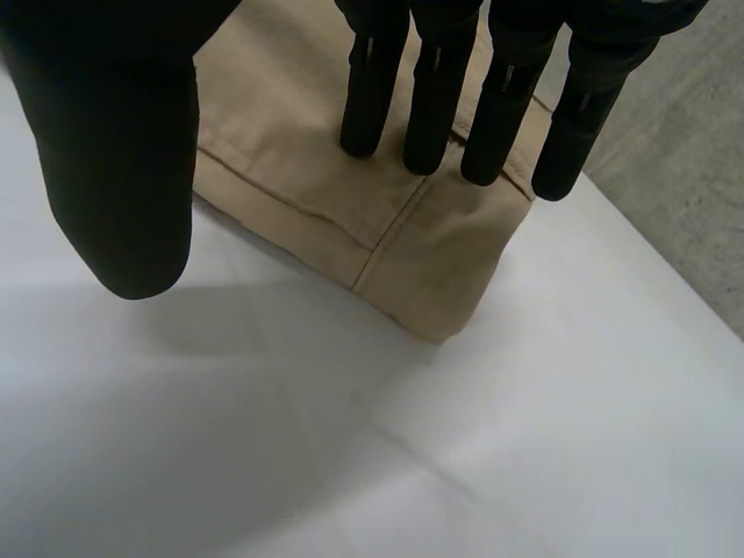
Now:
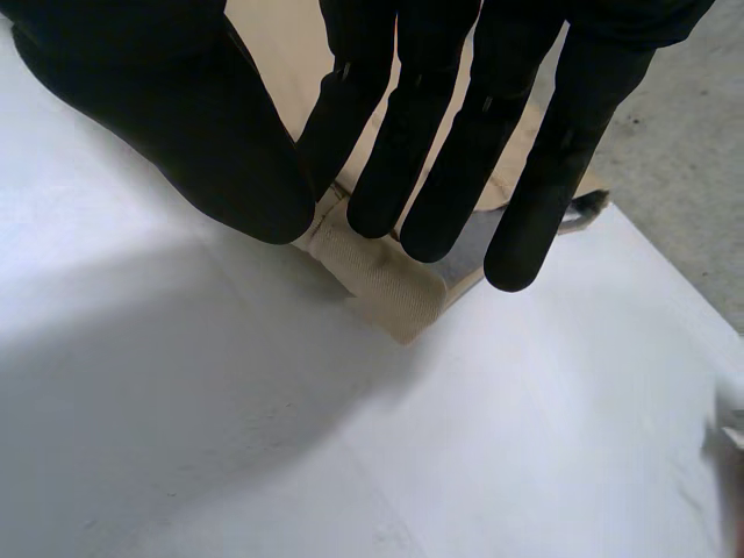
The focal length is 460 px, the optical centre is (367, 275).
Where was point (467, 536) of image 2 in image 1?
out of view
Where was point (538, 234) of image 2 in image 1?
moved
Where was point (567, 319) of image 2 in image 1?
[712, 510]
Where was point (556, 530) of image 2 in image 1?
out of view
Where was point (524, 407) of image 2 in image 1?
out of view
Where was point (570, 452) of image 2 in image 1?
out of view
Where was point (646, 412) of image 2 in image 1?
out of view
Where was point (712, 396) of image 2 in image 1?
out of view
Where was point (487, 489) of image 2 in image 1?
out of view
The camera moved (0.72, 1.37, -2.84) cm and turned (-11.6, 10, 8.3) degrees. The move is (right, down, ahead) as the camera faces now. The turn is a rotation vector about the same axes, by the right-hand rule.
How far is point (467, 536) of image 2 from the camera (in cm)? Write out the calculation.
In image 1: out of view, so can't triangulate
Depth by eye ≈ 14.7 cm
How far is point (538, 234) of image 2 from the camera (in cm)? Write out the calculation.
In image 1: it moved, so can't triangulate
Depth by eye ≈ 11.6 cm
